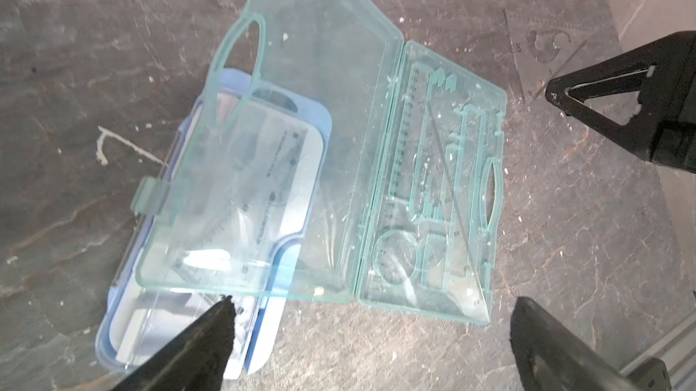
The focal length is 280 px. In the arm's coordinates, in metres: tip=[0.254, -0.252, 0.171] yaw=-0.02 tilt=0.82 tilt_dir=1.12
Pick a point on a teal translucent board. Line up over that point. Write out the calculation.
Teal translucent board: pixel (350, 161)
Spot straight below the gripper: (295, 272)
Offset right in the image ≈ 0.045 m
Offset up in the image ≈ 0.091 m
Image right, in the arm's axes = (cos(yaw), sin(yaw)) = (cos(-0.02), sin(-0.02)) = (1.000, -0.020)
Image up, in the arm's axes = (-sin(yaw), cos(yaw)) = (0.020, 1.000)
Move = offset right × image right + offset up × image up = 0.045 × (1.000, -0.020) + 0.091 × (0.020, 1.000) = (0.047, 0.090) m
Target = tip + move = (0.254, -0.252) + (0.047, 0.090) = (0.301, -0.162) m
Length of the move = √(0.047² + 0.090²) = 0.102 m
Lined up before the move (within 0.02 m)? 0.102 ≥ 0.02, so no
